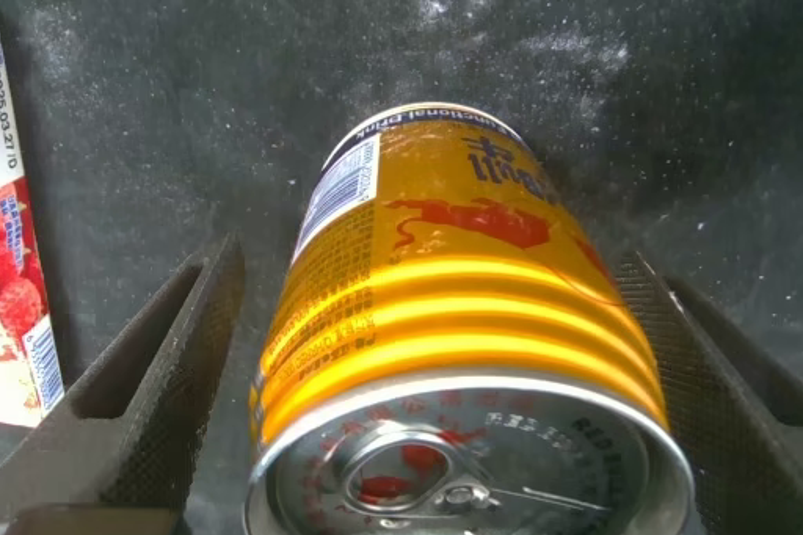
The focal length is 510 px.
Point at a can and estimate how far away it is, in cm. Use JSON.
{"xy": [463, 438], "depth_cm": 6.4}
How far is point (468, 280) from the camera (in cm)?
6.2
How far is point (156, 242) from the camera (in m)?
0.143
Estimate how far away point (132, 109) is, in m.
0.121
